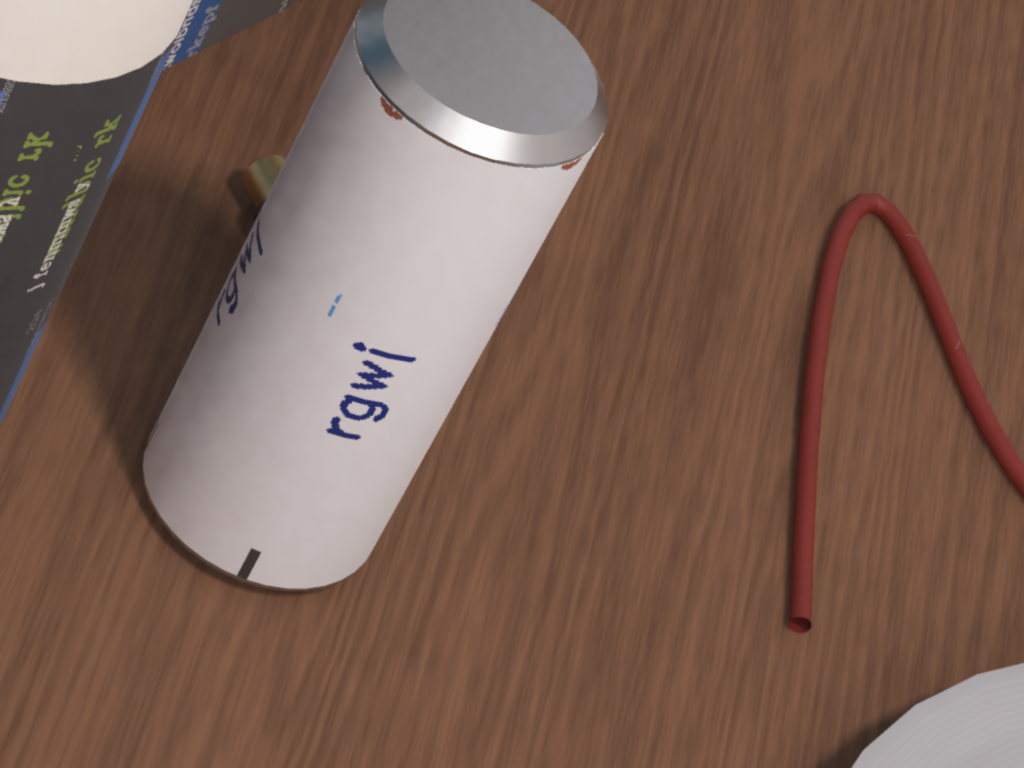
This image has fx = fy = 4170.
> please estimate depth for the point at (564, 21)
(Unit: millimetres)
1061 mm
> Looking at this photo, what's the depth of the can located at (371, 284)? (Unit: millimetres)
814 mm
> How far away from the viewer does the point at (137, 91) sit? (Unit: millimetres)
743 mm
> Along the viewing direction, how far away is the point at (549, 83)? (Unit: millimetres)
808 mm
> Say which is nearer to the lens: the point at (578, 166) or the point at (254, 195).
the point at (578, 166)
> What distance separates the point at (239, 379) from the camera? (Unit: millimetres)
843 mm
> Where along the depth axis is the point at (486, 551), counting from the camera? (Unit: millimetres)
911 mm
